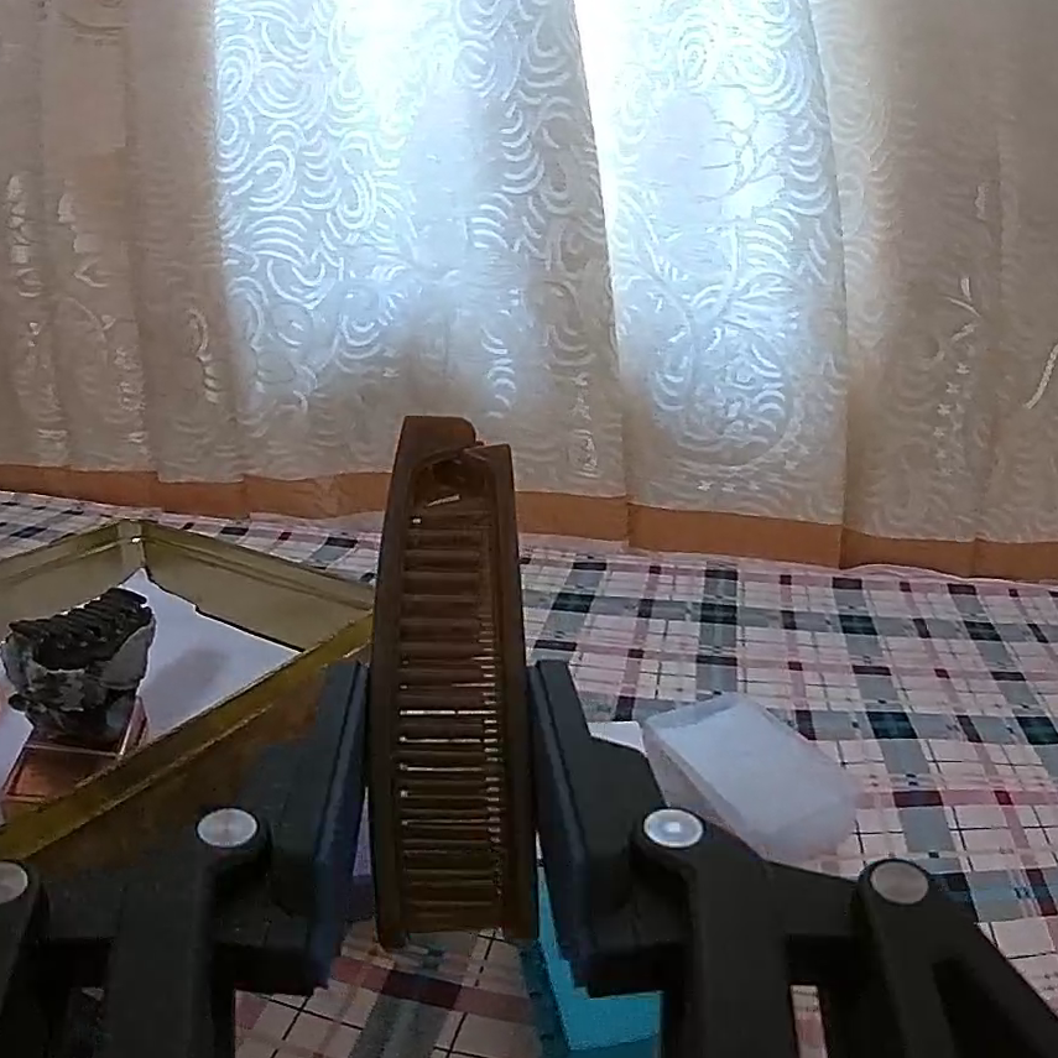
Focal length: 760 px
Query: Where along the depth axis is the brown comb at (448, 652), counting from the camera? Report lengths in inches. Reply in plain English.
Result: Depth: 5 inches.
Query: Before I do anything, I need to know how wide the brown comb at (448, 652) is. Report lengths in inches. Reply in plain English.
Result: It measures about 1 inch.
